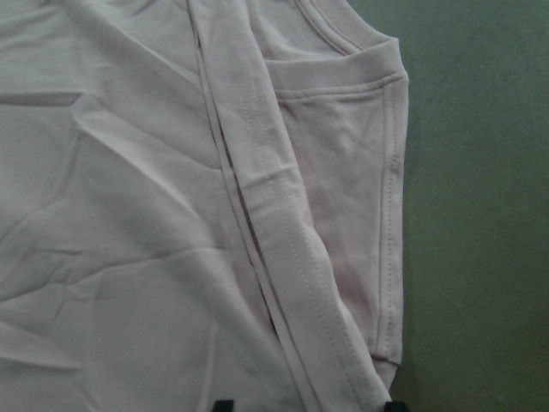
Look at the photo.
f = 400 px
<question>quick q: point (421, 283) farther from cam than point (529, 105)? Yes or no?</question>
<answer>no</answer>
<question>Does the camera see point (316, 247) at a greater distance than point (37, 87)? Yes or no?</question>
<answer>no</answer>
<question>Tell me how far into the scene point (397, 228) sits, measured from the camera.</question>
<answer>6.9 inches</answer>
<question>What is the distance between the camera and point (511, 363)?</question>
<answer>6.2 inches</answer>
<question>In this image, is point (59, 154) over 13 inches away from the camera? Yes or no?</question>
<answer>no</answer>
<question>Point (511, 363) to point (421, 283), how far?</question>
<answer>1.8 inches</answer>
